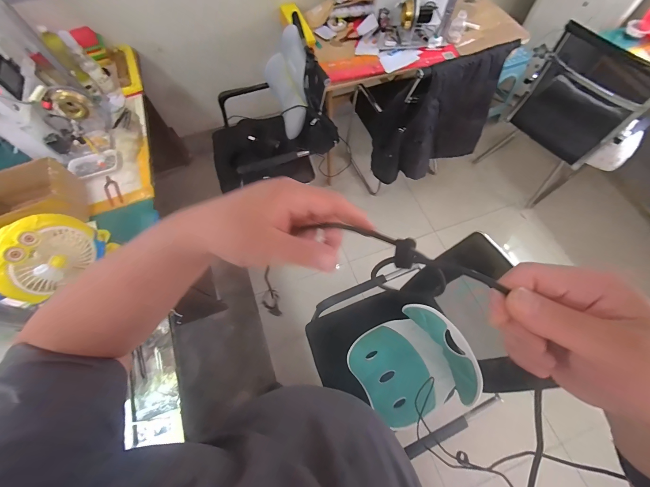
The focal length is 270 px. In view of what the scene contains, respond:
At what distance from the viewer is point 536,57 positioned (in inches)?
67.98

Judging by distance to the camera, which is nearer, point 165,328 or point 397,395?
point 165,328

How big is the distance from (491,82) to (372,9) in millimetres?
729

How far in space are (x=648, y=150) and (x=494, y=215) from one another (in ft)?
2.622

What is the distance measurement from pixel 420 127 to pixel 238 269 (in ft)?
3.946

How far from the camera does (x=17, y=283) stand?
2.233 ft

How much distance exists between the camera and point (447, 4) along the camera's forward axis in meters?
1.261

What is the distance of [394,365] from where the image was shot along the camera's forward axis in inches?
41.29

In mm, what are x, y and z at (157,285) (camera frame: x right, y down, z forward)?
(-163, 41, 266)

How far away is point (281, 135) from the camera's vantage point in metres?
1.350

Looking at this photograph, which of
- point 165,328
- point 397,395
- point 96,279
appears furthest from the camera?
point 397,395

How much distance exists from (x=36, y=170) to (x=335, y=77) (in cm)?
117.0

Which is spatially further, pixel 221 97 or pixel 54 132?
pixel 221 97

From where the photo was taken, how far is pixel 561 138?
1.406m

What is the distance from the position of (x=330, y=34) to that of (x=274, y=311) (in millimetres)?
1425

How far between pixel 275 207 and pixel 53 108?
1262mm

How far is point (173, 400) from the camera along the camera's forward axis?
2.406 ft

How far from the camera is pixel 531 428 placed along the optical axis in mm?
731

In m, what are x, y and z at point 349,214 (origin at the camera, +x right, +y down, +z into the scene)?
(0.020, -0.024, 0.223)

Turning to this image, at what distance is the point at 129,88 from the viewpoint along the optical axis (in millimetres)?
1178

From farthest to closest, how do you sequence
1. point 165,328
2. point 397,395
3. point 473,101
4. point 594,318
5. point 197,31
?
point 197,31 > point 473,101 > point 397,395 > point 165,328 > point 594,318

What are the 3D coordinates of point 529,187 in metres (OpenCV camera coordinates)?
(1.239, -0.338, 1.653)
